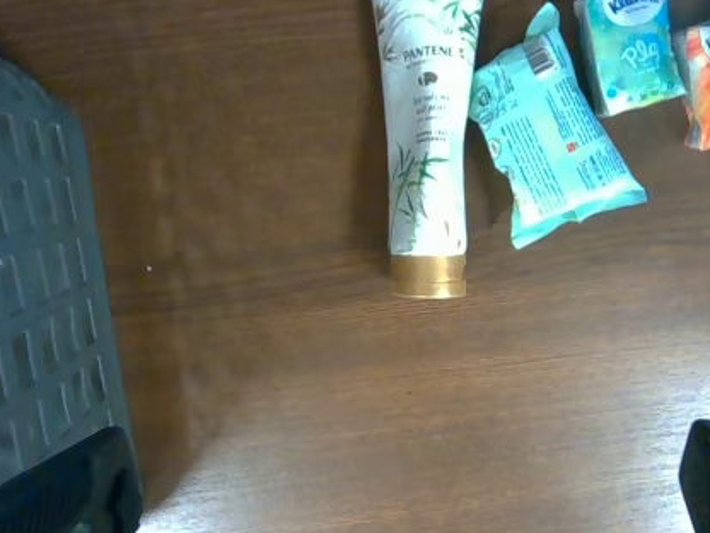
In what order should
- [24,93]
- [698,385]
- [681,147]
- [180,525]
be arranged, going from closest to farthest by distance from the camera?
[24,93], [681,147], [698,385], [180,525]

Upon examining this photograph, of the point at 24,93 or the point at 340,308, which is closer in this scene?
the point at 24,93

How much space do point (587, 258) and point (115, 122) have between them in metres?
0.33

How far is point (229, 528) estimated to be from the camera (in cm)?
42.1

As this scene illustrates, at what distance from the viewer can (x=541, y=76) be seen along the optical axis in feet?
1.02

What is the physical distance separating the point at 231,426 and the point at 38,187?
0.657 ft

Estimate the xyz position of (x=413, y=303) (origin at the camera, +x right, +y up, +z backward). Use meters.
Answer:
(0.041, -0.025, -0.380)

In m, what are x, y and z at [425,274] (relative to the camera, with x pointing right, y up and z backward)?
(0.042, -0.004, -0.324)

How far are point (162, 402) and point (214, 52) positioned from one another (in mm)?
243

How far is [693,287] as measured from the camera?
0.36 meters

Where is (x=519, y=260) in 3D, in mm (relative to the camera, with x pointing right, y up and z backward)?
(112, 4, -368)

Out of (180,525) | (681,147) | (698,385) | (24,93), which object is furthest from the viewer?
(180,525)

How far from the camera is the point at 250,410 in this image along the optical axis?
1.327ft

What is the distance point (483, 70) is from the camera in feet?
1.09

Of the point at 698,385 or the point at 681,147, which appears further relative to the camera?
the point at 698,385

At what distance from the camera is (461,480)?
398 mm

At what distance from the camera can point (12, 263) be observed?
11.13 inches

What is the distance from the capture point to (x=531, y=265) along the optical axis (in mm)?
368

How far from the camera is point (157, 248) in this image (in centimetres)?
39.1

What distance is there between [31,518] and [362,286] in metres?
0.31

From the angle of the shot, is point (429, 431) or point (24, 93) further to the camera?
point (429, 431)

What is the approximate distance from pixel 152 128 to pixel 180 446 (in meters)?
0.22

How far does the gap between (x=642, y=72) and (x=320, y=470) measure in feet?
1.12
